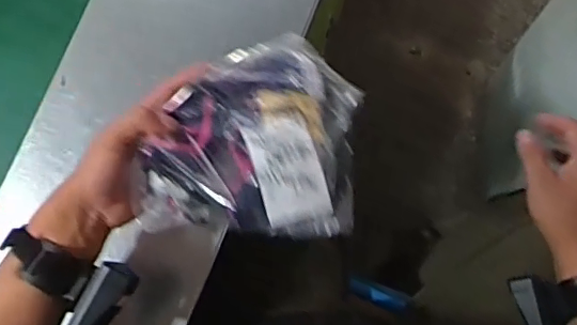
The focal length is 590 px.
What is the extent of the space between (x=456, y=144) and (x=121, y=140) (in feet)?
3.89

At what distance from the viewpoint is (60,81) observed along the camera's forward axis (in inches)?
26.12

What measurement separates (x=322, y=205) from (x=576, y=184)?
0.29 metres

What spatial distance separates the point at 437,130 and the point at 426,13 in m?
0.29

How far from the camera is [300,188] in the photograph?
17.52 inches

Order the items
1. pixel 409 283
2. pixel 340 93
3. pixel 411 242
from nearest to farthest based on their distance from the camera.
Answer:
pixel 340 93 < pixel 409 283 < pixel 411 242

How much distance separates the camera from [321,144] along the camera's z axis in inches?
18.12

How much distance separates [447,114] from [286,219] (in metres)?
1.16

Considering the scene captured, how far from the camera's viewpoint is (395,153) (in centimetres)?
148.0

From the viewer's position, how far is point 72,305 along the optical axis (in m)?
0.50

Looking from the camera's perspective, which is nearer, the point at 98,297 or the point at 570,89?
the point at 98,297

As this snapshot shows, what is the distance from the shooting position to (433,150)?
1.47 meters

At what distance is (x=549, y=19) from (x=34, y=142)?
2.686ft

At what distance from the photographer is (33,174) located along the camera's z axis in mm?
652

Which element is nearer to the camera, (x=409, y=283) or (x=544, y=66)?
(x=544, y=66)

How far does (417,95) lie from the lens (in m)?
1.52

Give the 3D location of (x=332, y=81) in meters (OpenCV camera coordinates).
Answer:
(0.037, -0.068, 0.499)

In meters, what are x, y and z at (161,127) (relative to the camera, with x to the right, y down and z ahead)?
(-0.105, -0.029, 0.494)

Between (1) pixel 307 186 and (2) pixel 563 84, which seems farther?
(2) pixel 563 84

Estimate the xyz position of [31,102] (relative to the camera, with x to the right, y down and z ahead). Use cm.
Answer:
(-29.2, -6.9, 67.5)

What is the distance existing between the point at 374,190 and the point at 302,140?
1.10 metres

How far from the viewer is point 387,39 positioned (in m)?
1.55

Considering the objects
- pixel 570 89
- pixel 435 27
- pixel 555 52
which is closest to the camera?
pixel 570 89
